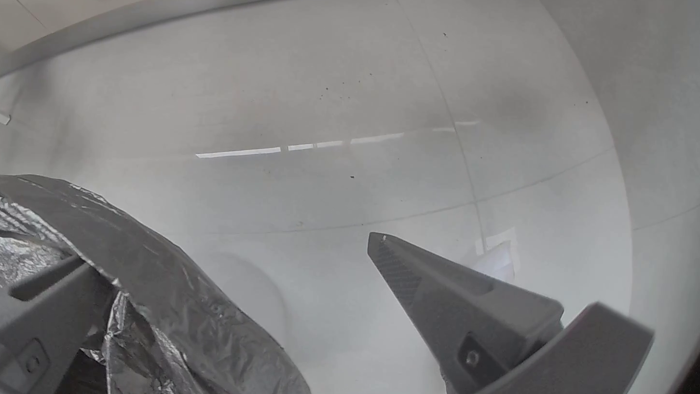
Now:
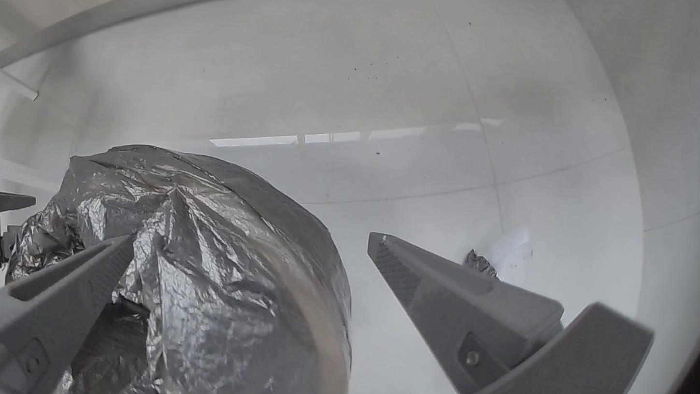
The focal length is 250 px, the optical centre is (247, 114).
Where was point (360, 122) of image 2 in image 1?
[332, 144]
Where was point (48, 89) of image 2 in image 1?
[20, 112]
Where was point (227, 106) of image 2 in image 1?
[197, 132]
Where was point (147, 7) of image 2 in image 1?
[115, 27]
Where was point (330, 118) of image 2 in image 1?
[301, 141]
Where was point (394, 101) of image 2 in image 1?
[367, 120]
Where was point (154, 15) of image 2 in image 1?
[123, 35]
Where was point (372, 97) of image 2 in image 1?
[344, 117]
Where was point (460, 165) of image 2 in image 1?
[437, 183]
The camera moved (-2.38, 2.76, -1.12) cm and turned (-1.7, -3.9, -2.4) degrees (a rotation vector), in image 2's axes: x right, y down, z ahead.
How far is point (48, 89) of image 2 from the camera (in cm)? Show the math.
In image 1: (20, 112)
Lens distortion: too large to triangulate
Estimated depth: about 62.0 cm
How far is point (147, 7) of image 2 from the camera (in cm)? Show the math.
In image 1: (115, 27)
Lens distortion: too large to triangulate
Estimated depth: about 59.5 cm
